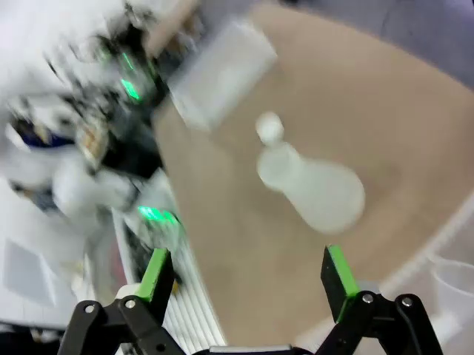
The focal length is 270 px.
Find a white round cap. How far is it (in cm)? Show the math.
Position in the image: (270, 129)
Opposite edges: (257, 134), (281, 122)
Apparent size = √((281 - 257)² + (134 - 122)²) = 27 px
Actual size ≈ 5.4 cm
Depth = focal length × actual size / apparent size = 270 × 5.4 / 27 = 54.0 cm
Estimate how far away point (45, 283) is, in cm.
113.6
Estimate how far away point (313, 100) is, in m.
0.477
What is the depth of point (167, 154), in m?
0.781
